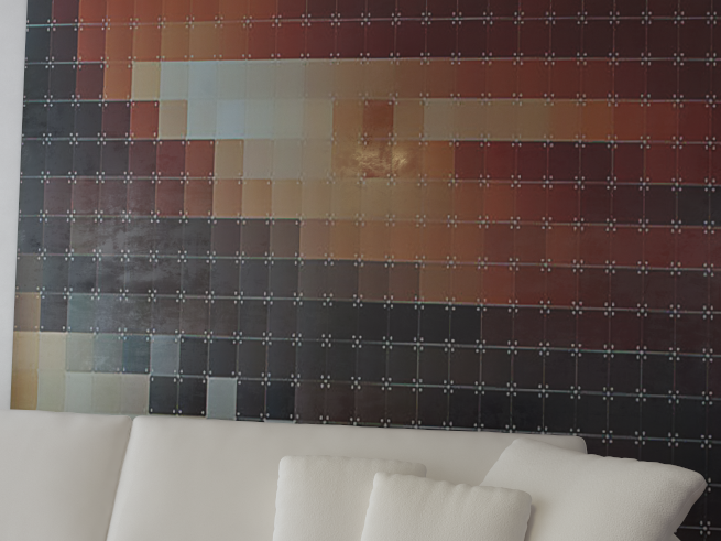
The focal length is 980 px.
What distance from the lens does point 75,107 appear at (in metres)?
3.57

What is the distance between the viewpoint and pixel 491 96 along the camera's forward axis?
3448 mm

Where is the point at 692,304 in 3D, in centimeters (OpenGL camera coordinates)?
(112, -11, -338)

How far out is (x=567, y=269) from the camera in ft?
11.2

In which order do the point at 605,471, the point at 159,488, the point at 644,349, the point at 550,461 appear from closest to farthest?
the point at 605,471
the point at 550,461
the point at 159,488
the point at 644,349

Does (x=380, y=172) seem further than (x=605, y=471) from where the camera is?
Yes

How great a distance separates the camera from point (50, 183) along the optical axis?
3.57m

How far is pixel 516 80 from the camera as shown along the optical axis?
3.44m

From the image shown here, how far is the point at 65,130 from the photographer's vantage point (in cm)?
357

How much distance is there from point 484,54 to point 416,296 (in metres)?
0.88

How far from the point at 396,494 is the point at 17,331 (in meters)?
1.83

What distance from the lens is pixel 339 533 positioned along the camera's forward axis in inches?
95.8

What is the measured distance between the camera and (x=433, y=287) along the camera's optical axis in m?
3.45

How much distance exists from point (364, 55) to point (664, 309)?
4.45 ft

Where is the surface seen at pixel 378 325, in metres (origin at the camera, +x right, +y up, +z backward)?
(0.06, -0.19, -3.46)

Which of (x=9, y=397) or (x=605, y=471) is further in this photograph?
(x=9, y=397)

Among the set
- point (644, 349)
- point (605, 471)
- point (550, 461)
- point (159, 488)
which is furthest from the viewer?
point (644, 349)

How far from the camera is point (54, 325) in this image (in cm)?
356

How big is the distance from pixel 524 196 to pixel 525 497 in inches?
53.5

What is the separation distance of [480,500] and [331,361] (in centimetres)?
122

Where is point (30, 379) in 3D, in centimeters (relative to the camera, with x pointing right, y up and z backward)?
(-123, -41, -356)

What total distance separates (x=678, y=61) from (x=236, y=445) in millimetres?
1986

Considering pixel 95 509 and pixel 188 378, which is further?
pixel 188 378
